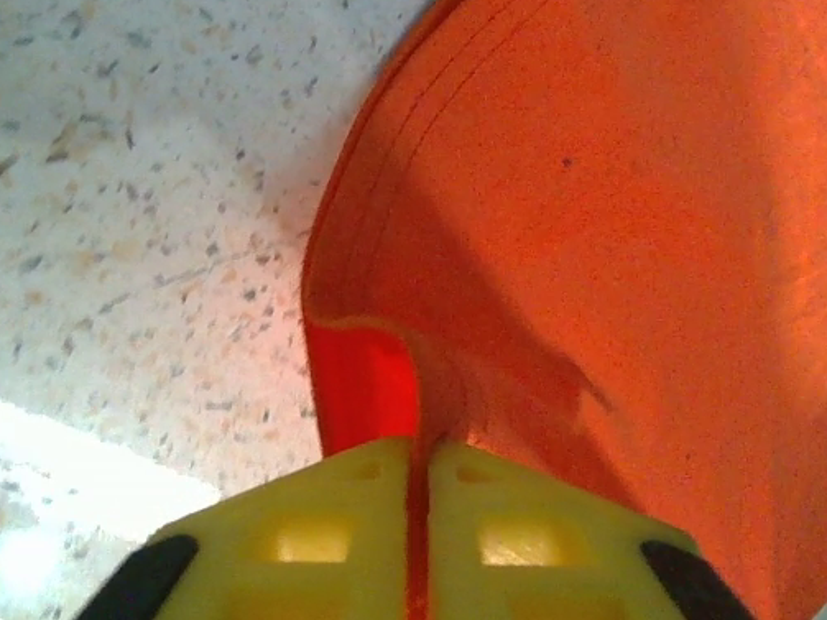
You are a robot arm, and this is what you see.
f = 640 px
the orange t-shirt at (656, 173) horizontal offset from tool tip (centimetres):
8 to the right
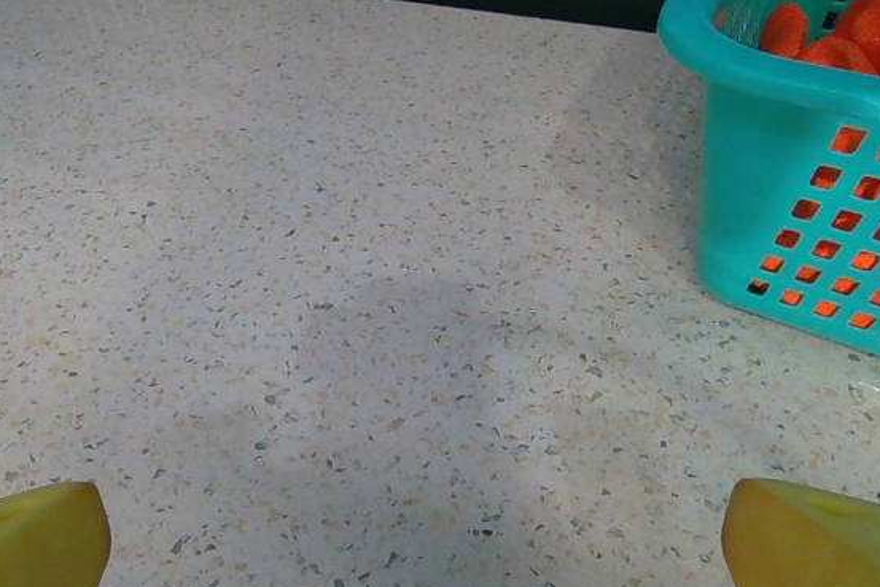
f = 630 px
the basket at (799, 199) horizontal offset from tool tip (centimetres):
11 to the right
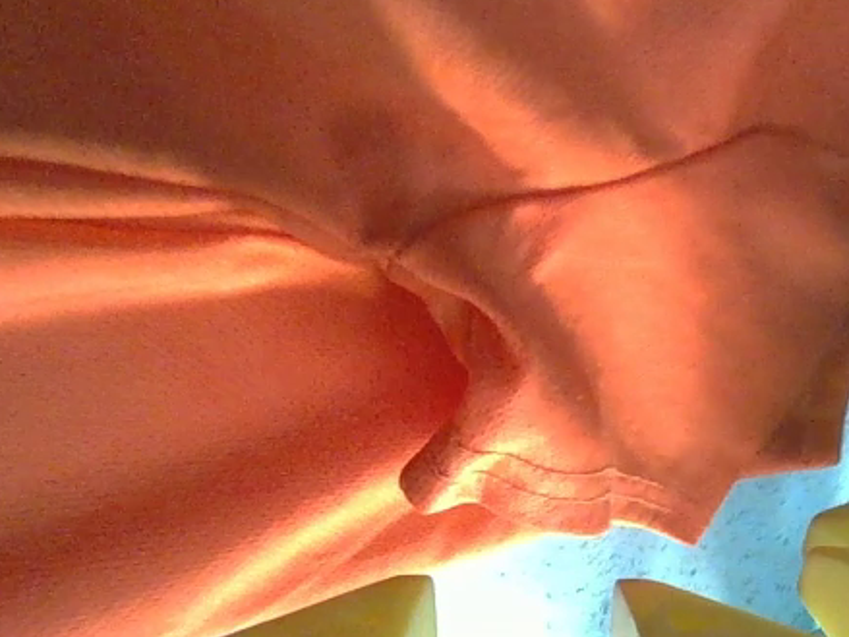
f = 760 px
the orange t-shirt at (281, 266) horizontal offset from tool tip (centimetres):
4 to the left
